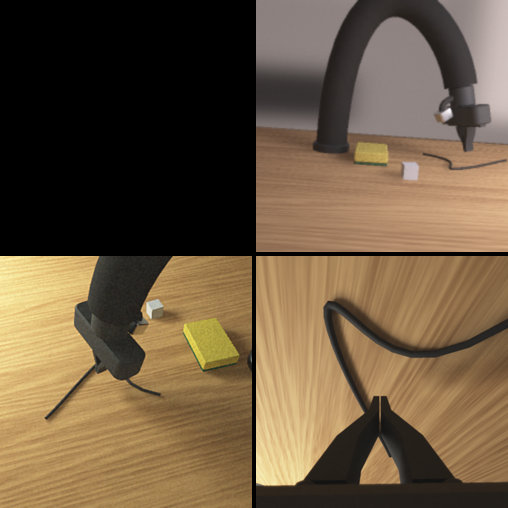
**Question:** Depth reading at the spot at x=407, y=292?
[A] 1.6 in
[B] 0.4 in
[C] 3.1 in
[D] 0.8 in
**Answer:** [C]

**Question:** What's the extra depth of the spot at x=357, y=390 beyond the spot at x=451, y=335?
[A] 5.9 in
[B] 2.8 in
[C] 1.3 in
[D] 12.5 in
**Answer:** [C]

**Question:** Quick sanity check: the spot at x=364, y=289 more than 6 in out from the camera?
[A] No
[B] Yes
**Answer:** [A]

